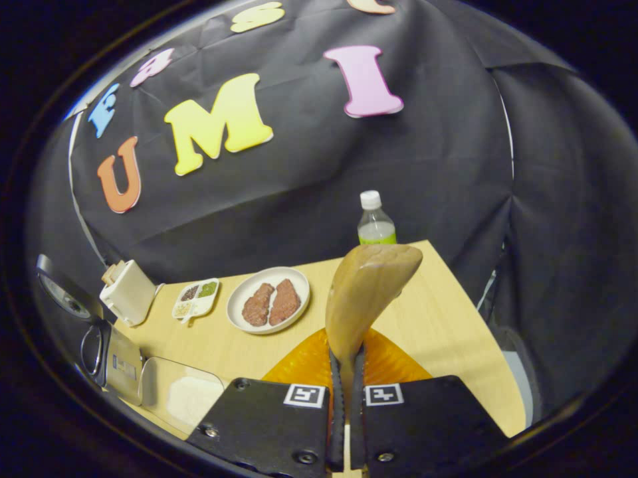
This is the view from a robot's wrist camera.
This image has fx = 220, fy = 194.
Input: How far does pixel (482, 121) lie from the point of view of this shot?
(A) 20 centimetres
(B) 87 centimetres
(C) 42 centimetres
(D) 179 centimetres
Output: (C)
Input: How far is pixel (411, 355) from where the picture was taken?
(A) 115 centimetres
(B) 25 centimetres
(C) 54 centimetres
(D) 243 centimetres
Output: (B)
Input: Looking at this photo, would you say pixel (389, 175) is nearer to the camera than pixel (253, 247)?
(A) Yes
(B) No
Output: (A)
